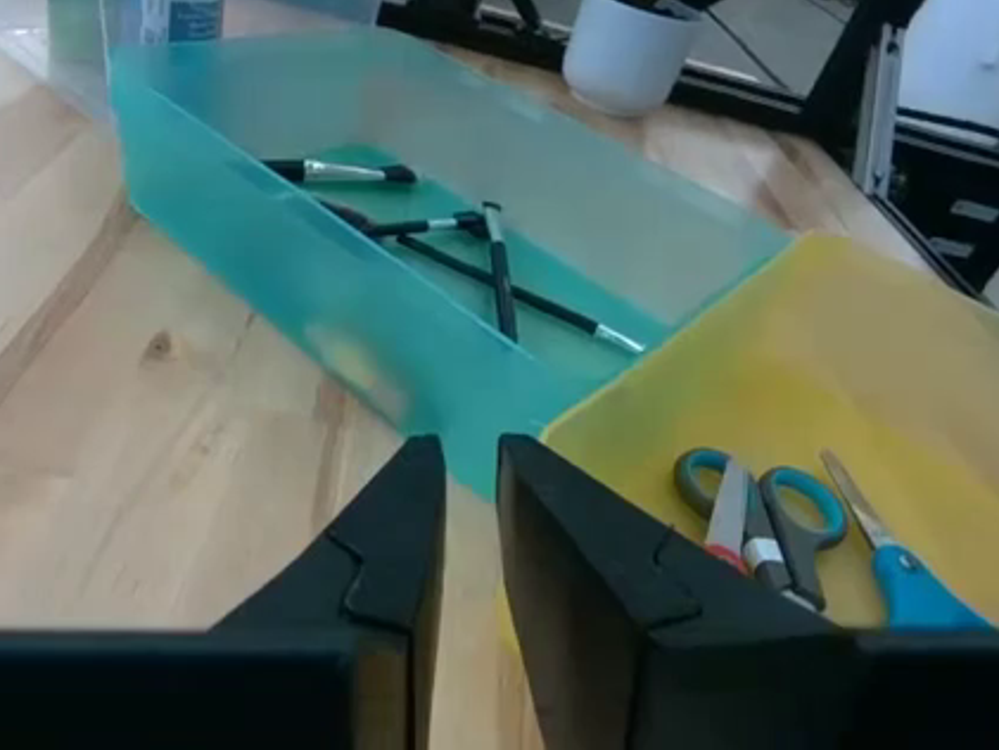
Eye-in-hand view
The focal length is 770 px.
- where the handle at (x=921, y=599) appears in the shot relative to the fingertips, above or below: below
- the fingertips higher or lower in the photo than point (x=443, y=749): higher
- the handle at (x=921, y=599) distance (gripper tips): 237 millimetres
